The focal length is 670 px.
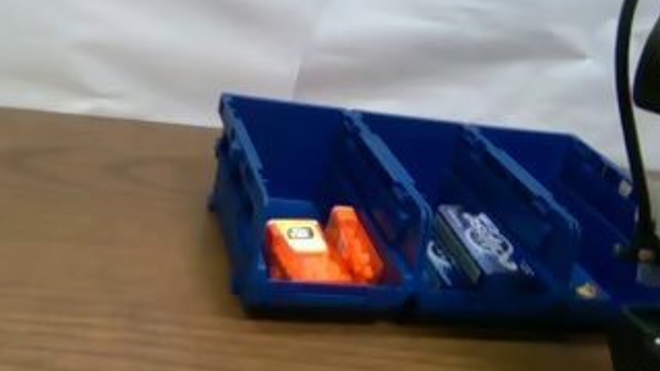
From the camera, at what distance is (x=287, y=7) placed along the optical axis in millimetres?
589

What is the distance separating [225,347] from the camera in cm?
36.7

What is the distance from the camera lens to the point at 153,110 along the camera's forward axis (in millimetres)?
599

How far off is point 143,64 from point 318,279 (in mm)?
283

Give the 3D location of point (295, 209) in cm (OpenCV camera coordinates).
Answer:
(-2.8, 1.9, 52.1)

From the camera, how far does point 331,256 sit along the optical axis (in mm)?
424

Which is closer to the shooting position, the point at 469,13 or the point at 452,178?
the point at 452,178

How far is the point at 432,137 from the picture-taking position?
543 millimetres

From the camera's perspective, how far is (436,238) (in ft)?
1.557

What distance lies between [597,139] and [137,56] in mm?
489

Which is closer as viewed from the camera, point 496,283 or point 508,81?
point 496,283

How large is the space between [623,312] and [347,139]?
23.6 cm

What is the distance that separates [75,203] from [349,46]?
0.293 m

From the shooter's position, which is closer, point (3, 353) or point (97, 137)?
point (3, 353)

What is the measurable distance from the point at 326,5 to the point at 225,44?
9.4 cm

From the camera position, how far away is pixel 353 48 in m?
0.627

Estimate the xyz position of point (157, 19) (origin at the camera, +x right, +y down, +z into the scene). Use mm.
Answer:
(-147, -141, 560)

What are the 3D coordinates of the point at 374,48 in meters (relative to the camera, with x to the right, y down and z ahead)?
(0.037, -0.124, 0.634)

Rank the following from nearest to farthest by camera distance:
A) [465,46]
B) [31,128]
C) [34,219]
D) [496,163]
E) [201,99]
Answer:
[34,219]
[496,163]
[31,128]
[201,99]
[465,46]

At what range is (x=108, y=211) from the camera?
1.496 feet

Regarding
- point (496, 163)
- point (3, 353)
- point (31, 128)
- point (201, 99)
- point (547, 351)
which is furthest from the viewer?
point (201, 99)

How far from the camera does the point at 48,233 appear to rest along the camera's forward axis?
41.3 centimetres

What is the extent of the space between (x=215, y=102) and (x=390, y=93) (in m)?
0.168
